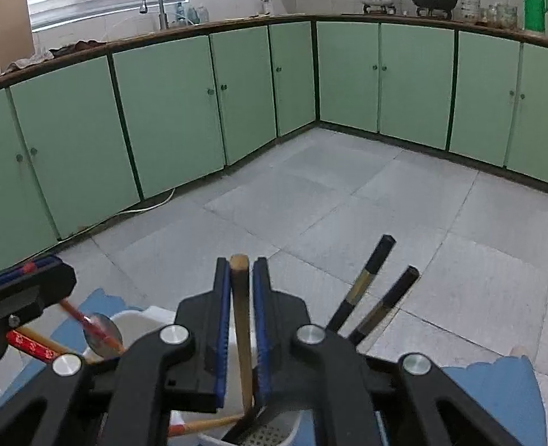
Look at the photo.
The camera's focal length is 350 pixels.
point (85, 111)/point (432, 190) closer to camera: point (85, 111)
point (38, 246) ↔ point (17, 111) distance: 0.57 m
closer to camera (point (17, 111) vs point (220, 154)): point (17, 111)
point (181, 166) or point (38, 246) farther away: point (181, 166)
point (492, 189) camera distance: 1.53 m
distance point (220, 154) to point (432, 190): 1.10 m
